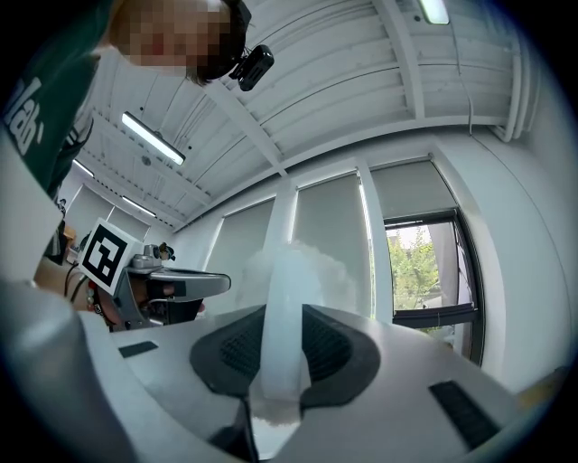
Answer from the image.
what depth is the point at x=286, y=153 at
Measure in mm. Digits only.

1559

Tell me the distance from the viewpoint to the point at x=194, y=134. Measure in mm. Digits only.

1342

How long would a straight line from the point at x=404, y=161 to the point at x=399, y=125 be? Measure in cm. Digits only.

35.7

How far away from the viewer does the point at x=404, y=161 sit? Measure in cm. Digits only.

103.8

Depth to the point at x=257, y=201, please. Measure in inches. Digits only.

78.8

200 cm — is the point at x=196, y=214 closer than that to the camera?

No.

